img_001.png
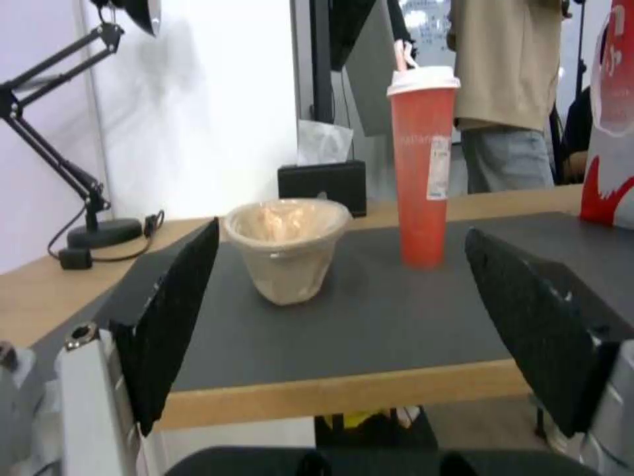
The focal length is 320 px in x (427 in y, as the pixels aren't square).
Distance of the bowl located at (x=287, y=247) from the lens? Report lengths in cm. 31.3 cm
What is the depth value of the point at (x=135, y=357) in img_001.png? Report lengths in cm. 8.2 cm
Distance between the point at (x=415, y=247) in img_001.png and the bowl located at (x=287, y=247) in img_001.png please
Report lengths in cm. 19.9 cm
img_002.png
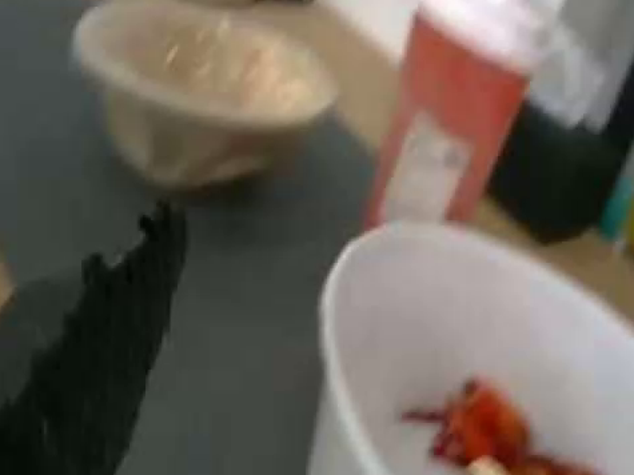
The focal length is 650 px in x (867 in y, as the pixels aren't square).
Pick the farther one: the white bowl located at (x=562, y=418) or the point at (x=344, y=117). the point at (x=344, y=117)
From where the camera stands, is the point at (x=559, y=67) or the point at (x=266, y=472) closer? the point at (x=266, y=472)
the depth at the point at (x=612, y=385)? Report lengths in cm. 37.5 cm
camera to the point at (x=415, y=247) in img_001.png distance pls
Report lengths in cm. 43.2 cm
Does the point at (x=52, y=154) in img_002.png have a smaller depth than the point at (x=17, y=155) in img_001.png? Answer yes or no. yes
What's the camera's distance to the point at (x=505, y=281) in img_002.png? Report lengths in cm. 39.4 cm
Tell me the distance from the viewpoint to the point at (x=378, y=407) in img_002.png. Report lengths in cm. 39.5 cm
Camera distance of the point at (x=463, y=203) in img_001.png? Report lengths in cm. 77.7 cm
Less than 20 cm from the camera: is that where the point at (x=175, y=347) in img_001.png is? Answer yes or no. yes
